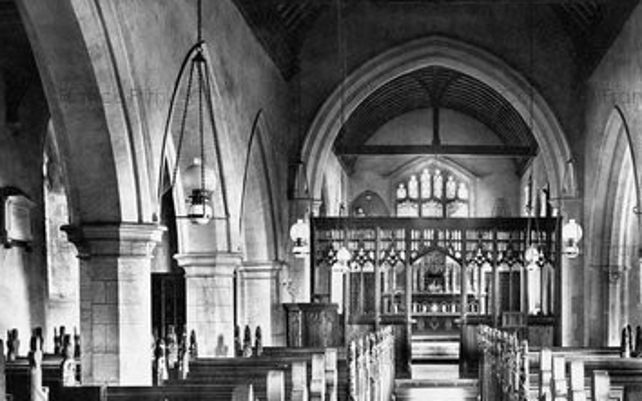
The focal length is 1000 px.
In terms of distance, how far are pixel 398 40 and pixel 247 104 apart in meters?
3.87

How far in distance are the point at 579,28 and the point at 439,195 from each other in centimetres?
1252

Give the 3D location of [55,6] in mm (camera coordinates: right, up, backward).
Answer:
(-1963, 1432, -7562)

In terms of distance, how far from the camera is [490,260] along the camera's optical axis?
54.3ft

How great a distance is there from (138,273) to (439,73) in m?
13.5

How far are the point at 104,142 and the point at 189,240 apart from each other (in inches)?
163

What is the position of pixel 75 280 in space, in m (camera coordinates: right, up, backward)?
(-3.53, -1.15, -14.48)

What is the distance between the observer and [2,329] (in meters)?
12.8

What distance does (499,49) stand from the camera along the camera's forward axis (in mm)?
16046

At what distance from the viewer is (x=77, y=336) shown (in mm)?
12595

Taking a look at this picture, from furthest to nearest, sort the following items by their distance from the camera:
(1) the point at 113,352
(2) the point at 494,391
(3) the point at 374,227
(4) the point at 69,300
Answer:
(3) the point at 374,227 → (4) the point at 69,300 → (2) the point at 494,391 → (1) the point at 113,352

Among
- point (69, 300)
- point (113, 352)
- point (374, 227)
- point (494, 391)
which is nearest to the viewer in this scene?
point (113, 352)

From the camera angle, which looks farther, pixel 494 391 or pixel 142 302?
pixel 494 391

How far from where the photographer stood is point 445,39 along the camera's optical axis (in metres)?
16.1

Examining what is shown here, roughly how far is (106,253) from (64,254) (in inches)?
243

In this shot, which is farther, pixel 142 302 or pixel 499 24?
pixel 499 24

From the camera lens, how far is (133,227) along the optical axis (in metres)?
8.42

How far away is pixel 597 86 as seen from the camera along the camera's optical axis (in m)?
14.9

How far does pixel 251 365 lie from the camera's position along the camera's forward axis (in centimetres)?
834

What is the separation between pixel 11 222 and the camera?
13.1 m

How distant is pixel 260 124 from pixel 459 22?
4039mm

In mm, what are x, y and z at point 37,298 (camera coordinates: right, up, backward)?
(-3829, -1325, -13616)
